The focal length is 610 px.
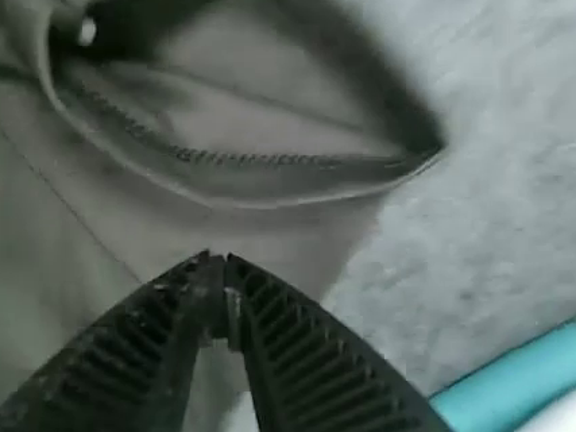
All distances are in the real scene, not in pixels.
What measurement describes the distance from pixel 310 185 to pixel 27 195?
0.255ft

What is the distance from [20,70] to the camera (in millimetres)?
152

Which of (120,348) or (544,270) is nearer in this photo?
(120,348)

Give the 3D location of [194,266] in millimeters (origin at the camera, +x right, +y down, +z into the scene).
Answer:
(-19, 10, 125)

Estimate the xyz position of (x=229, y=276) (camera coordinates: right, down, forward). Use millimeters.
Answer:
(-12, 12, 125)

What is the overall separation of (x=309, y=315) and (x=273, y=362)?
14 millimetres

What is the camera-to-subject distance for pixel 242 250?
17.3 centimetres

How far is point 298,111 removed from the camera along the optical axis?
167 millimetres

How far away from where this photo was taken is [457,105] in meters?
0.173

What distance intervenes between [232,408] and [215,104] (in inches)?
3.65

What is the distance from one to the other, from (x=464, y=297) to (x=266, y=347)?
10.5 cm

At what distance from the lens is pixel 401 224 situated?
7.16 inches

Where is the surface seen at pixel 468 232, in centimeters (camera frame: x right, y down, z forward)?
(5.4, 0.5, 18.6)

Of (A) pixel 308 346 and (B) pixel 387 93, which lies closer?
(A) pixel 308 346

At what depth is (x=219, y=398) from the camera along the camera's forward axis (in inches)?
7.36

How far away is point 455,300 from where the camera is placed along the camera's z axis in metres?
0.193

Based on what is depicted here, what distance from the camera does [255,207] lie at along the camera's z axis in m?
0.170

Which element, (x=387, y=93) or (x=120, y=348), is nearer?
(x=120, y=348)

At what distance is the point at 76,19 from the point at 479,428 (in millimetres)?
161

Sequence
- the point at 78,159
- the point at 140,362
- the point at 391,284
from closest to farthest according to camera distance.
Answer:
the point at 140,362 → the point at 78,159 → the point at 391,284

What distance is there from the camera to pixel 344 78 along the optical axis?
0.166 m

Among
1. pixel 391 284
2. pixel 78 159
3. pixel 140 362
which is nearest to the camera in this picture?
pixel 140 362

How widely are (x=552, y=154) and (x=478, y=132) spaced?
0.080ft
